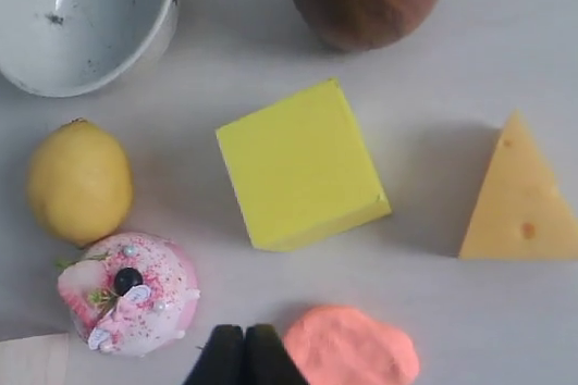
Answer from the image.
Does moving the gripper forward 3 inches result in the fingertips passing the yellow cube at (304,177)?
Options: No | Yes
=> No
The clay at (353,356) won't move. To reach it, does the cheese wedge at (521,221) go up or down in the image?
Options: up | down
=> down
Say left or right: where is the gripper relative to the clay in the picture?
Options: left | right
=> left
When the cheese wedge is moved to the clay, does it go right or left in the photo?
Options: left | right
=> left
which way does the clay move in the image to get to the yellow cube at (304,177), up or down?
Options: down | up
=> up
To get to the cheese wedge, must the yellow cube at (304,177) move right or left in the picture?
Options: left | right
=> right
